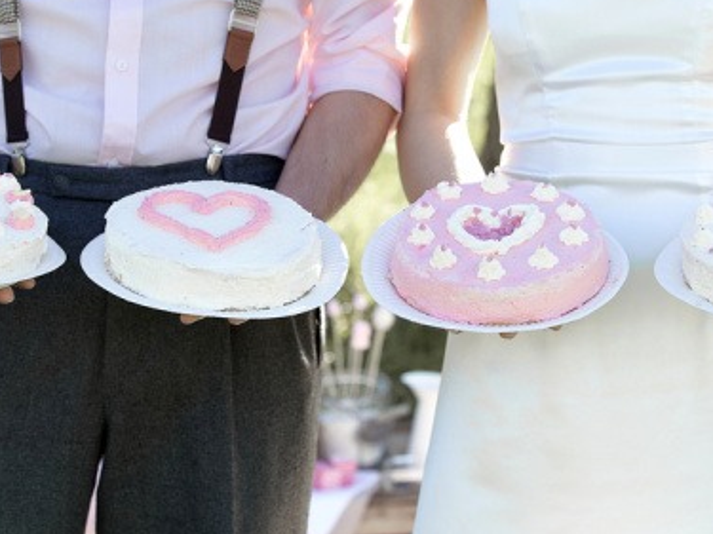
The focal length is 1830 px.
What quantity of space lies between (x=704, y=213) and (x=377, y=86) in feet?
1.63

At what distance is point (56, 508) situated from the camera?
7.64ft

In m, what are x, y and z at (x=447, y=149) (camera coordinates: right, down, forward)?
(0.13, -0.16, 2.51)

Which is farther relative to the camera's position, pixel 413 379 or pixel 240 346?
pixel 413 379

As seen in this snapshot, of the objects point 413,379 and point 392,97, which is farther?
point 413,379

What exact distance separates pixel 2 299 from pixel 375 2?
0.67 metres

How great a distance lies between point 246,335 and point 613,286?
0.48 metres

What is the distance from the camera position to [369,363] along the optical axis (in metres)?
4.42

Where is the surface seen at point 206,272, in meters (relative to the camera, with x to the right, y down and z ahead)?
(-0.18, 0.01, 2.14)

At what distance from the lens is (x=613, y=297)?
2352 mm

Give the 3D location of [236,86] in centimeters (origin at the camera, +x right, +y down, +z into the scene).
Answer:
(-15, -23, 234)

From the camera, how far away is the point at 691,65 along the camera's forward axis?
2.44 m

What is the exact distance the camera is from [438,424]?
98.2 inches

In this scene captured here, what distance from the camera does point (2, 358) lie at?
2314 mm

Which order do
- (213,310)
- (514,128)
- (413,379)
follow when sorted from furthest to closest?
(413,379)
(514,128)
(213,310)

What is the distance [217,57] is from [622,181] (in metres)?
0.57

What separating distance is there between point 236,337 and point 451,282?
32 cm

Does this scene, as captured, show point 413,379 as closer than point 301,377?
No

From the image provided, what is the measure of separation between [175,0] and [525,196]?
512 millimetres

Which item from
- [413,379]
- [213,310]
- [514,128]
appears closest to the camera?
[213,310]

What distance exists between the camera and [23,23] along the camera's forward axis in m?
2.37

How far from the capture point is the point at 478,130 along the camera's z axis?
6.13 meters

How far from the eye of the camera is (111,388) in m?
2.32
